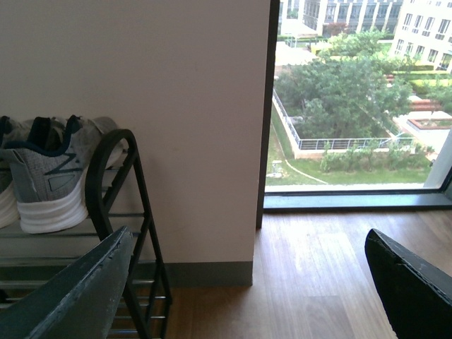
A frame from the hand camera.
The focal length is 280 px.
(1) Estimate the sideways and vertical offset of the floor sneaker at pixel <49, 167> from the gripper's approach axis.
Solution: Left by 22.2 centimetres / down by 9.4 centimetres.
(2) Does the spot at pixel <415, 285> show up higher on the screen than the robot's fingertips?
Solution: No.
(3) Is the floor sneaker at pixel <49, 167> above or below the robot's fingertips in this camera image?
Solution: Above.
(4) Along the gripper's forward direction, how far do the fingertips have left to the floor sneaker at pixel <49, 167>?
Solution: Approximately 21.8 centimetres.
